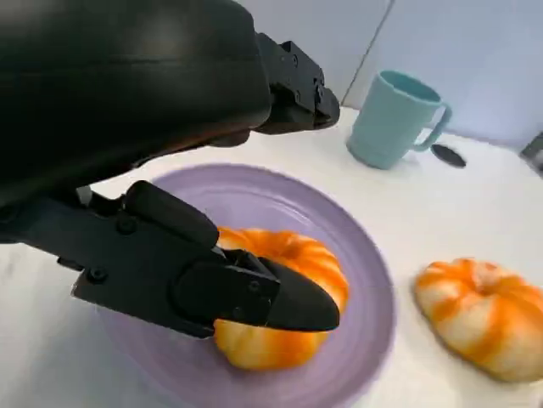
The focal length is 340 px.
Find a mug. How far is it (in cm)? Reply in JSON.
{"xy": [400, 104], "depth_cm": 34.9}
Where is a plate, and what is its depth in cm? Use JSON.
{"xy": [238, 195], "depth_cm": 29.0}
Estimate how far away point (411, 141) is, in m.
0.384
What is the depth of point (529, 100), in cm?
54.3
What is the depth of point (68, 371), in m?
0.168
